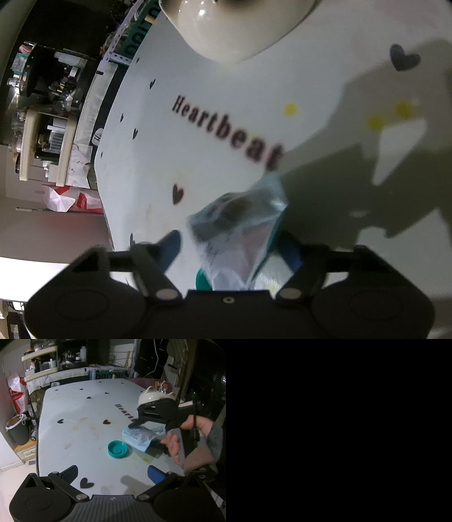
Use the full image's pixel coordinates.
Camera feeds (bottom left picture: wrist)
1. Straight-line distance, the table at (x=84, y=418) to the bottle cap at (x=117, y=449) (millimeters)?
184 millimetres
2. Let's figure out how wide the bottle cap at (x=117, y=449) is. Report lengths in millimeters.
49 millimetres
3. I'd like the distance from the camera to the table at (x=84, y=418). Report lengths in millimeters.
370 millimetres
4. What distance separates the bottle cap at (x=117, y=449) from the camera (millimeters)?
273 millimetres
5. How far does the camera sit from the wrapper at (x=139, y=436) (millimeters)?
244 millimetres
